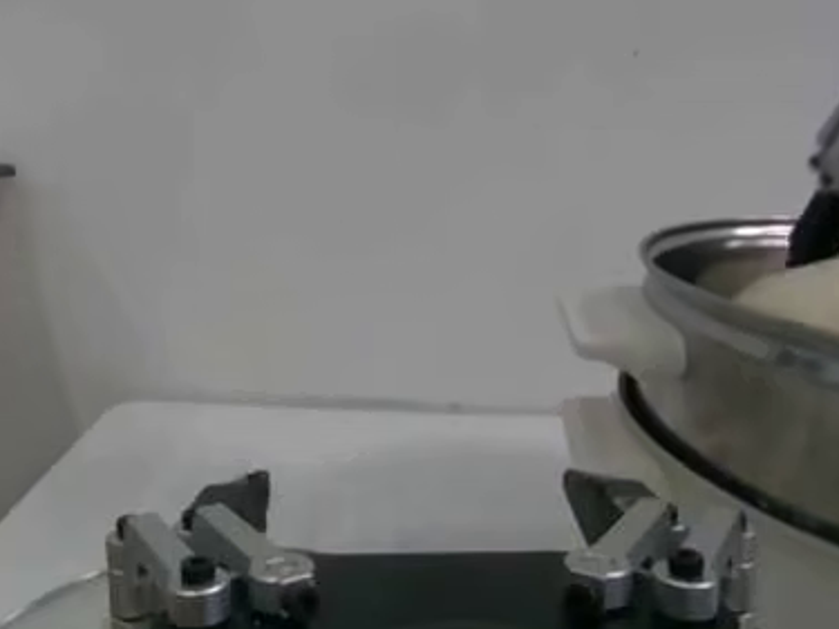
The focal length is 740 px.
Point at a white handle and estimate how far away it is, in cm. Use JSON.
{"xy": [620, 334], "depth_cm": 31.7}
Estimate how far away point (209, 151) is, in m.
0.651
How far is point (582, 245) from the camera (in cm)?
65.0
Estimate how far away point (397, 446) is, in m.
0.637
